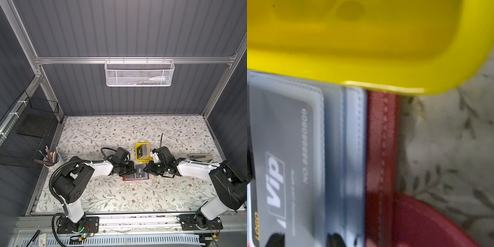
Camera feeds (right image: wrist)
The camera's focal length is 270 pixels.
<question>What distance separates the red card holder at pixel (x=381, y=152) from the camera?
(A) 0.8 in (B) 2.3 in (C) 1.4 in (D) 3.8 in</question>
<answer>(D)</answer>
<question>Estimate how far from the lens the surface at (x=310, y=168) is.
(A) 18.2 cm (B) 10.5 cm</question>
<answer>(B)</answer>
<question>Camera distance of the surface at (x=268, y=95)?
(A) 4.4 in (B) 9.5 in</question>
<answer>(A)</answer>
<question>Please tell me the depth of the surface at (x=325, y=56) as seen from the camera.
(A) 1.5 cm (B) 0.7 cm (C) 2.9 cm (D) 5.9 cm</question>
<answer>(D)</answer>
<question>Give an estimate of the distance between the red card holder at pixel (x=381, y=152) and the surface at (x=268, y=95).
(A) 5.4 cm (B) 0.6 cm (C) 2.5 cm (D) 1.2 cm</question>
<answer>(A)</answer>
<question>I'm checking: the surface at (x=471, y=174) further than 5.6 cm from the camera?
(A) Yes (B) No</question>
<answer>(A)</answer>
